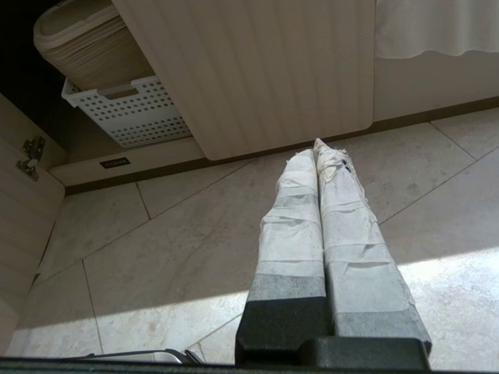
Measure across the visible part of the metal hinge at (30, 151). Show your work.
Actual size ≈ 9.2 cm
Opposite edges: (26, 174), (33, 137)
Size in pixels = √((33 − 26)² + (174 − 137)²) = 38 px
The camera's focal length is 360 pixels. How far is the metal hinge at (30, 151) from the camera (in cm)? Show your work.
Distance from the camera = focal length × actual size / size in pixels = 360 × 9.2 / 38 = 87.2 cm
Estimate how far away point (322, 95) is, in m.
0.747
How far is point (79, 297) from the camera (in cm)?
80.1
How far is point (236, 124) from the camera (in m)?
0.792
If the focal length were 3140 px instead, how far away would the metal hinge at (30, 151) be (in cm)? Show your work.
Distance from the camera = focal length × actual size / size in pixels = 3140 × 9.2 / 38 = 760.2 cm
